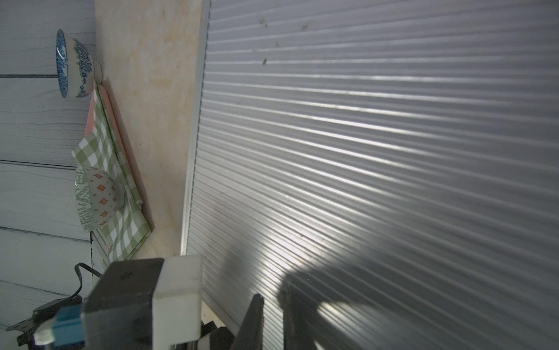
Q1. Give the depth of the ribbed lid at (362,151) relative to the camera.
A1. approx. 6.5 centimetres

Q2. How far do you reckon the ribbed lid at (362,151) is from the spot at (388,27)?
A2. approx. 3.4 centimetres

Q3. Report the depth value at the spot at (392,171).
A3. approx. 6.0 centimetres

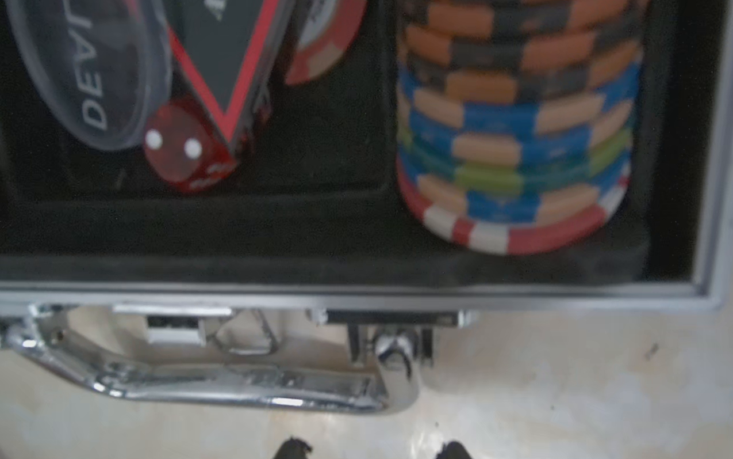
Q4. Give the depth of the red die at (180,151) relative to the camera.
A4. approx. 8.6 centimetres

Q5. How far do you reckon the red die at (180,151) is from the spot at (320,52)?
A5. approx. 3.8 centimetres

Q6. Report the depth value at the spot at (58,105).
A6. approx. 9.1 centimetres

